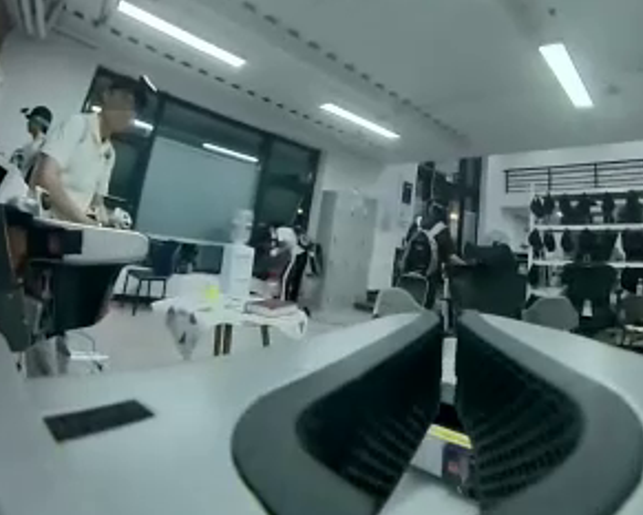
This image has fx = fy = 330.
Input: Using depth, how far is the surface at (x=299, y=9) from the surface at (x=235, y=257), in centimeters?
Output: Approx. 303 centimeters.
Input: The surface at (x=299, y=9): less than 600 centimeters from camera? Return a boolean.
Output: True
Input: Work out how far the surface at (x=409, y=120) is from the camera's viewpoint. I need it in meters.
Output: Approx. 3.80 meters.
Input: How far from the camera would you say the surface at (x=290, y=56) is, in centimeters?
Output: Approx. 299 centimeters.
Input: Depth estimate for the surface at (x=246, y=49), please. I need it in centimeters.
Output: Approx. 307 centimeters.
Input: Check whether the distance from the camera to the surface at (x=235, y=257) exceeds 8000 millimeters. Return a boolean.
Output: False
